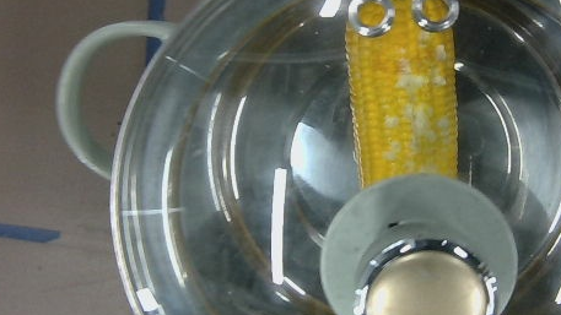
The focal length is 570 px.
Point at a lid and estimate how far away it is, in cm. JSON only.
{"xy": [556, 107], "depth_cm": 28.9}
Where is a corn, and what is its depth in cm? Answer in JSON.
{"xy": [402, 70], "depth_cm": 23.8}
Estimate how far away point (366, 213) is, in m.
0.20
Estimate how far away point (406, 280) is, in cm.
17.7
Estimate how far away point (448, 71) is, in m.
0.24
